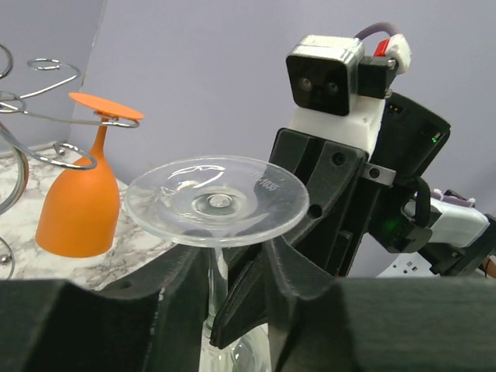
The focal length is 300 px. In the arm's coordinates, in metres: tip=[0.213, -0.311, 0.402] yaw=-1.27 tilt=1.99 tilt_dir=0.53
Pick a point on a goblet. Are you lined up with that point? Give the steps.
Goblet: at (218, 203)
Going straight down, the gripper lands at: (236, 228)
Error right in the image: about -0.016 m
Error up in the image: about -0.025 m, ignoring height (the point only appears above the landing spot because of the viewpoint)
Image right, in the arm's axes = (cos(yaw), sin(yaw)) = (cos(-1.27), sin(-1.27)) = (0.296, -0.955)
Image up, in the arm's axes = (-sin(yaw), cos(yaw)) = (0.955, 0.296)
Move = error right * image right + error up * image up = -0.016 * (0.296, -0.955) + (-0.025) * (0.955, 0.296) = (-0.029, 0.008) m
Goal = tip + move = (0.213, -0.311) + (-0.029, 0.008) = (0.184, -0.303) m
Length of the move = sqrt((-0.029)^2 + 0.008^2) = 0.030 m
Lined up (within 0.02 m)? 0.030 >= 0.02, so no
